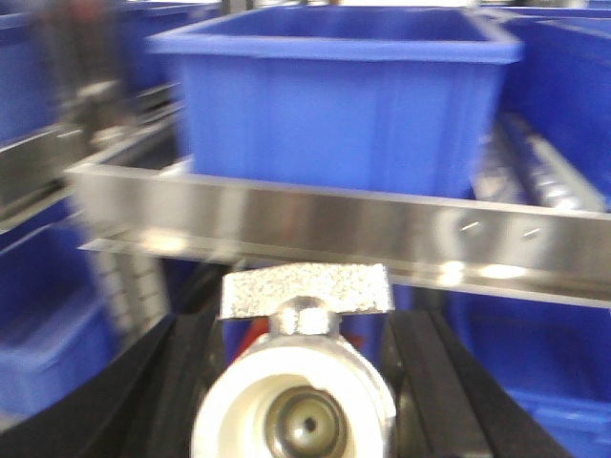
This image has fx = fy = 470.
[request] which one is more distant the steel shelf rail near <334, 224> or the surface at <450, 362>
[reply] steel shelf rail near <334, 224>
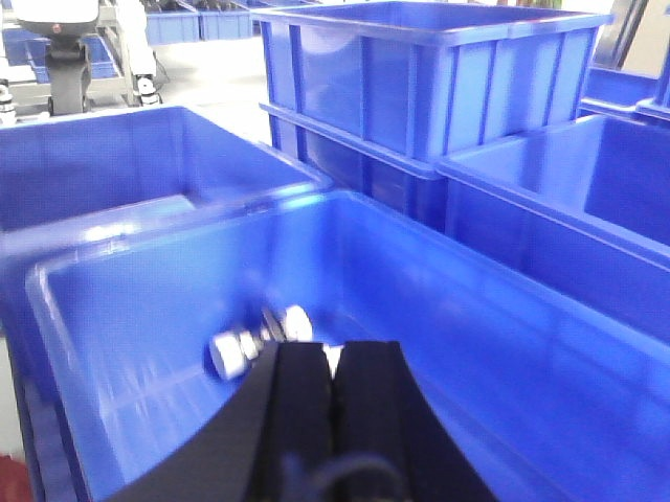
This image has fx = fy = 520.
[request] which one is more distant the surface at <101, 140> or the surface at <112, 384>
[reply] surface at <101, 140>
